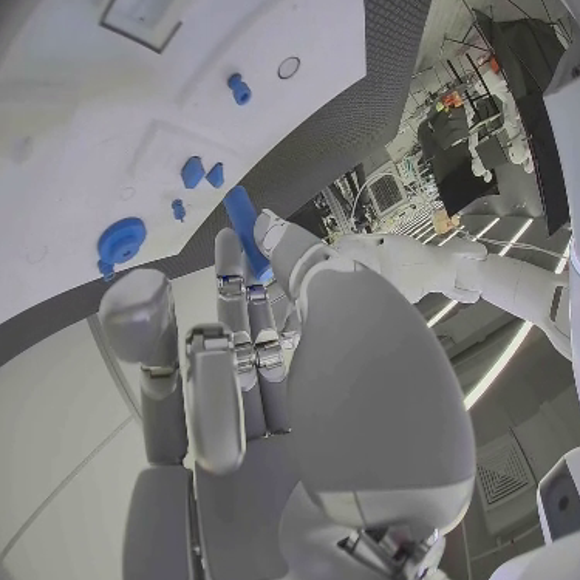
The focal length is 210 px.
Estimate how far from the lens the spot seen at [122, 242] is. Use centimeters. Round it.
Answer: Approximately 19 cm.
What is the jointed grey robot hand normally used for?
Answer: Gripping and handling objects
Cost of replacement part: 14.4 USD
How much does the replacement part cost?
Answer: The replacement part costs 14.4 USD.
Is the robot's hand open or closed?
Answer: It is partly closed, with the thumb and fingers pinching a blue piece.
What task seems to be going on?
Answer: The robot hand seems to be picking up or placing small blue parts at a white work surface.
